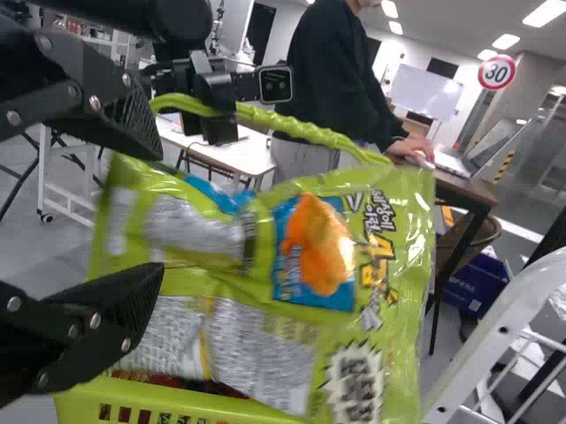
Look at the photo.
distance the spot at pixel x=523, y=298 to the spot at pixel x=539, y=402 (cm) = 207.1
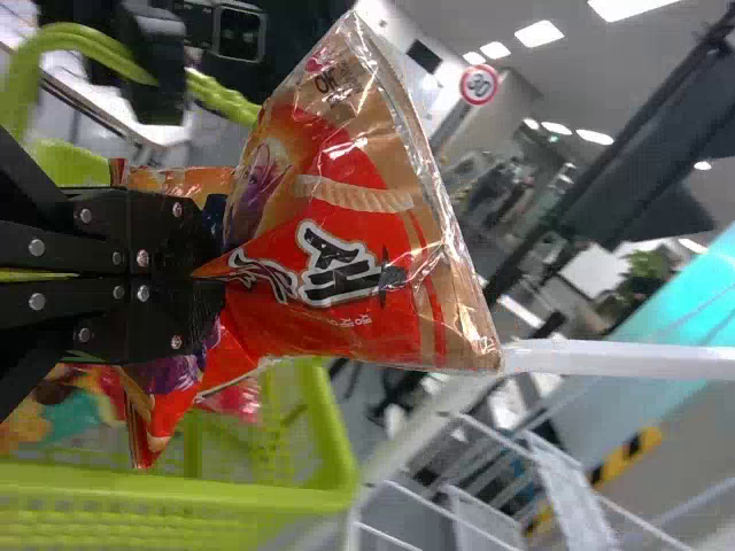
distance the spot at pixel x=641, y=404 to the spot at pixel x=594, y=470 (cm) = 32.4
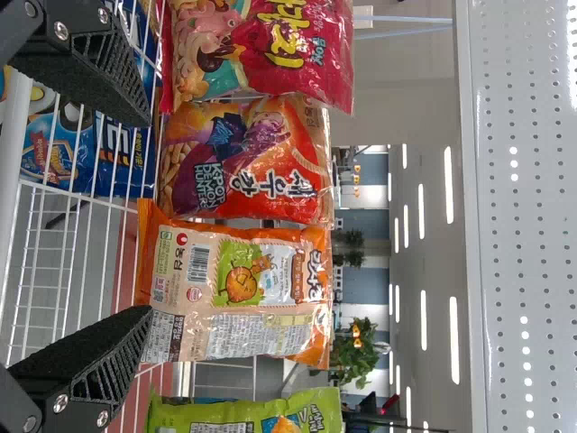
distance the spot at pixel x=376, y=122 to the spot at pixel x=262, y=102 (cm) = 175.9
